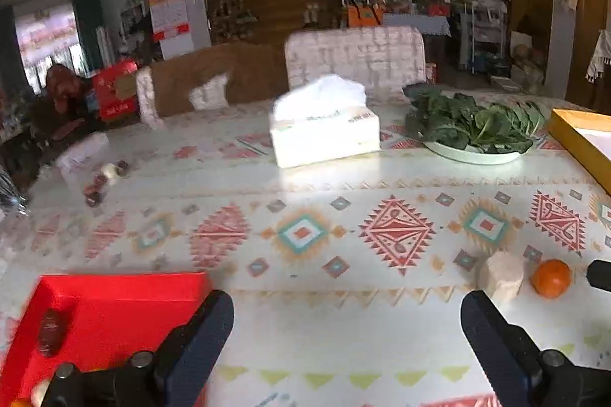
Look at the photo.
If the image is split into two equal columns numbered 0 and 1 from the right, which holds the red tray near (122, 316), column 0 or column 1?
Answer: column 1
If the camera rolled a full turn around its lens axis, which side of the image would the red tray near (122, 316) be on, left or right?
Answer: left
